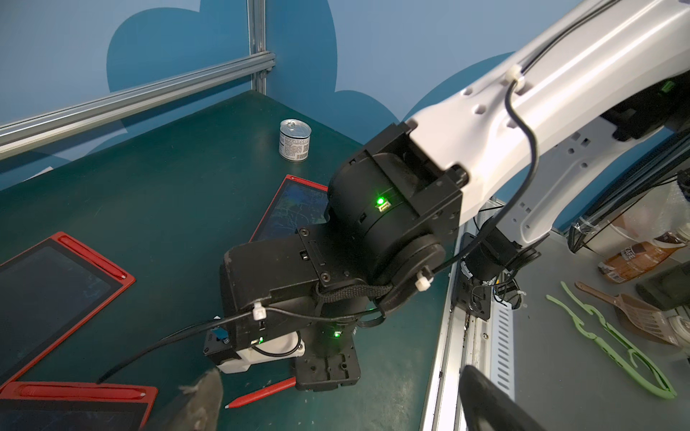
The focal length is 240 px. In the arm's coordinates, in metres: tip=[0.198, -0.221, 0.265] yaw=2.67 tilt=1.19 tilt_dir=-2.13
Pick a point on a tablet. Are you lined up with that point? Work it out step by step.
Tablet: at (61, 282)
Spot straight below the gripper: (295, 429)
Gap right in the image ~ -0.321 m
Gap up in the image ~ 0.141 m
Image right, in the arm's axes = (cos(yaw), sin(yaw)) = (cos(2.67), sin(2.67)) = (-0.891, 0.454)
Image up, in the arm's axes = (-sin(yaw), cos(yaw)) = (-0.454, -0.891)
Move = gap right * image right + gap up * image up = -0.321 * (-0.891, 0.454) + 0.141 * (-0.454, -0.891) = (0.222, -0.271) m
Goal = tip + move = (0.198, -0.221) + (0.222, -0.271) = (0.420, -0.492) m
Distance to move = sqrt(0.222**2 + (-0.271)**2) = 0.350 m
Lined up (within 0.02 m)? 0.350 >= 0.02, so no
